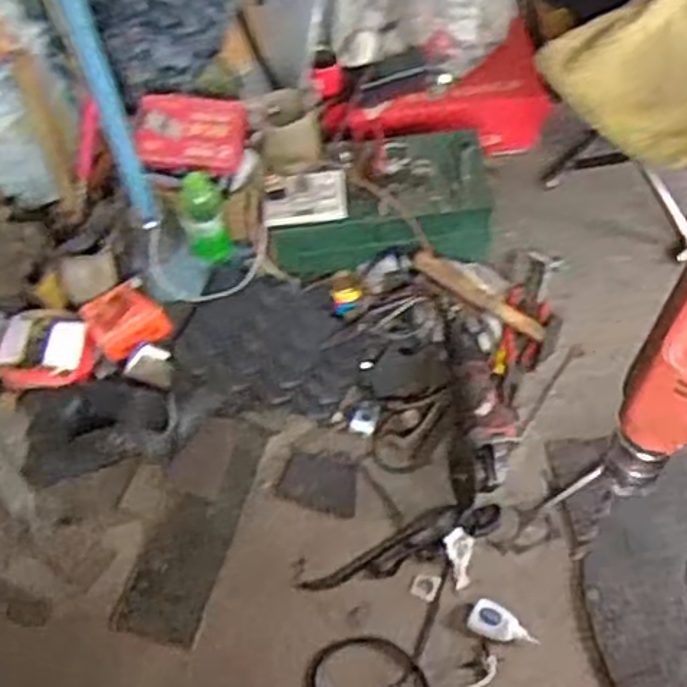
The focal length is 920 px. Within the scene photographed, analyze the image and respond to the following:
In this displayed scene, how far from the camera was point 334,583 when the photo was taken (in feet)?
3.824

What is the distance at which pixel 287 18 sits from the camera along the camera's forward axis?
1417 millimetres

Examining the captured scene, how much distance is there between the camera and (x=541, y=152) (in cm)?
153.2

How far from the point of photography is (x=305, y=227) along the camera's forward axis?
129.0cm

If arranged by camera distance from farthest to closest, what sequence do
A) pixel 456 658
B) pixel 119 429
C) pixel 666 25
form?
pixel 666 25 → pixel 119 429 → pixel 456 658

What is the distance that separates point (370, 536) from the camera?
1198mm

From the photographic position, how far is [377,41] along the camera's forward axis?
1459 millimetres

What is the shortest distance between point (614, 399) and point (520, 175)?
435 millimetres

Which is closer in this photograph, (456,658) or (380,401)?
(456,658)

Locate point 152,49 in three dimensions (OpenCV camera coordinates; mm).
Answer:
(-255, -391, 1245)

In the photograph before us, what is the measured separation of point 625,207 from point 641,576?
0.608 metres

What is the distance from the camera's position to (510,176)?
1531 millimetres

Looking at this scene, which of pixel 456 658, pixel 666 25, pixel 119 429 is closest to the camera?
pixel 456 658

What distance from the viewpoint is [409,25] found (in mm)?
1459

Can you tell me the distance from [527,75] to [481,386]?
0.514 meters

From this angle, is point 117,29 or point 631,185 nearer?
point 117,29

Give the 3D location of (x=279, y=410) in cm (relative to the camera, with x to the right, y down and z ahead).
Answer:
(-8.9, 9.4, 126.4)

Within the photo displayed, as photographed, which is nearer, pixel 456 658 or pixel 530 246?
pixel 456 658

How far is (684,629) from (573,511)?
0.681 ft

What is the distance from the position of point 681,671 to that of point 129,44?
1.045 m

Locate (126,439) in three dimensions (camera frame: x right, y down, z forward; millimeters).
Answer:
(-290, 129, 1217)

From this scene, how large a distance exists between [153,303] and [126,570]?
364 millimetres

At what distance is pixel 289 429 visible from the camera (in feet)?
4.147
